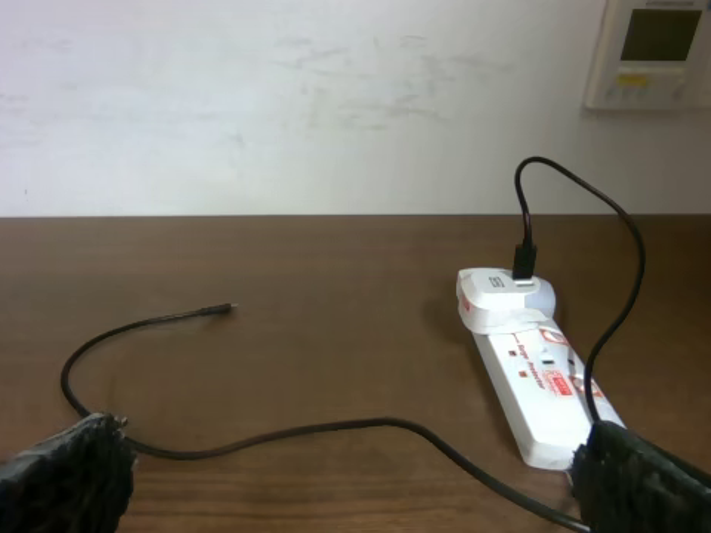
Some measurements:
Determine the left-right offset of the white adapter near (507, 308) from the fingertips. Give it in cm. Just the number. Use signs: + is right.
Answer:
+11
Determine the axial distance between the fingertips and the white adapter near (507, 308). Give it in cm. Just the number.
Answer:
24
